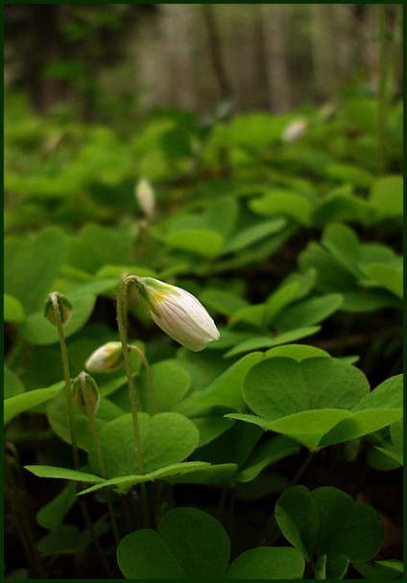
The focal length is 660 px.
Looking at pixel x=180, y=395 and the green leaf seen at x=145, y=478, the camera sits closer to the green leaf seen at x=145, y=478.
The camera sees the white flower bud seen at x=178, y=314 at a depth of 0.126 m.
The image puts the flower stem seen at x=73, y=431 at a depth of 0.130 m.
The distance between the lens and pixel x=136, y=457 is 0.127 m.
